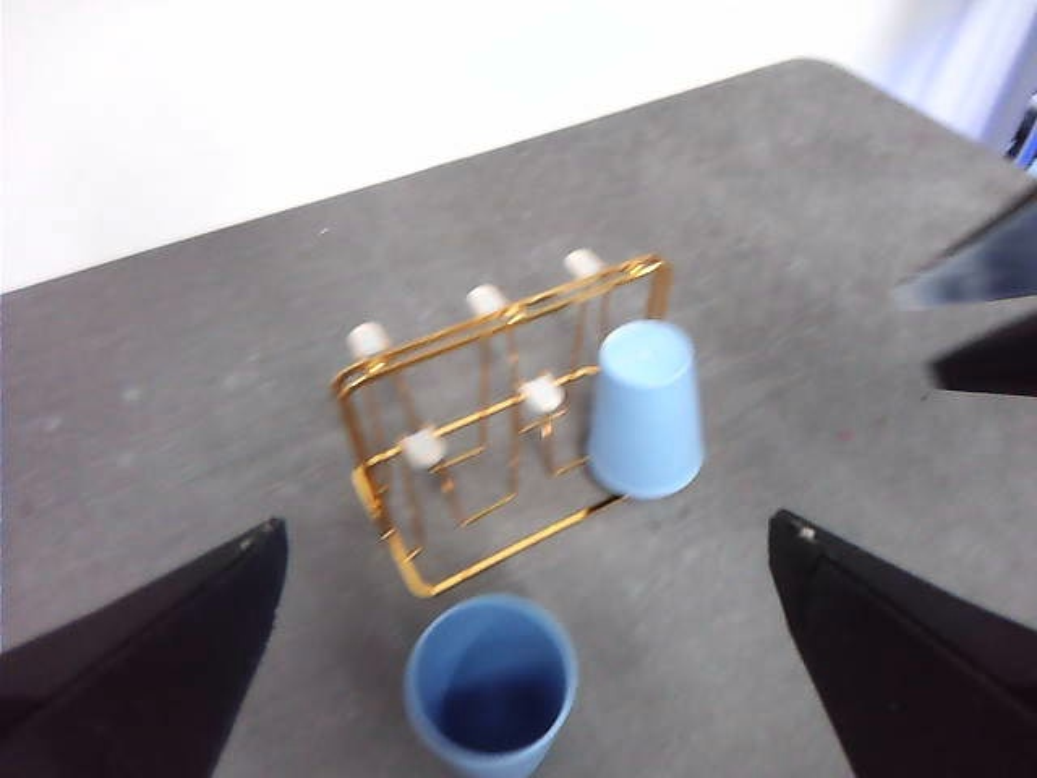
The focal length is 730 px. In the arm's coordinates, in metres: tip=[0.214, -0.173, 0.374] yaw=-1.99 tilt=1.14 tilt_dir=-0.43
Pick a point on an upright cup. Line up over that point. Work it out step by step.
Upright cup: pixel (490, 681)
Spot straight below the gripper: below the picture
Error right in the picture ≈ -0.023 m
Error up in the picture ≈ 0.116 m
Picture right, in the arm's axes = (cos(yaw), sin(yaw)) = (cos(-1.99), sin(-1.99)) = (-0.407, -0.913)
Picture up, in the arm's axes = (-sin(yaw), cos(yaw)) = (0.913, -0.407)
Move = error right · picture right + error up · picture up = -0.023 · (-0.407, -0.913) + 0.116 · (0.913, -0.407) = (0.115, -0.026) m
Target = tip + move = (0.214, -0.173) + (0.115, -0.026) = (0.329, -0.199) m
Length of the move = √(0.115² + (-0.026)²) = 0.118 m
Already lined up (within 0.02 m)? 0.118 ≥ 0.02, so no
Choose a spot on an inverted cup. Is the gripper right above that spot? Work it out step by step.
Inverted cup: pixel (645, 409)
Spot straight below the gripper: below the picture
Error right in the picture ≈ 0.075 m
Error up in the picture ≈ 0.246 m
Picture right, in the arm's axes = (cos(yaw), sin(yaw)) = (cos(-1.99), sin(-1.99)) = (-0.407, -0.913)
Picture up, in the arm's axes = (-sin(yaw), cos(yaw)) = (0.913, -0.407)
Move = error right · picture right + error up · picture up = 0.075 · (-0.407, -0.913) + 0.246 · (0.913, -0.407) = (0.194, -0.169) m
Target = tip + move = (0.214, -0.173) + (0.194, -0.169) = (0.408, -0.342) m
Length of the move = √(0.194² + (-0.169)²) = 0.257 m
Lined up (within 0.02 m)? 0.257 ≥ 0.02, so no
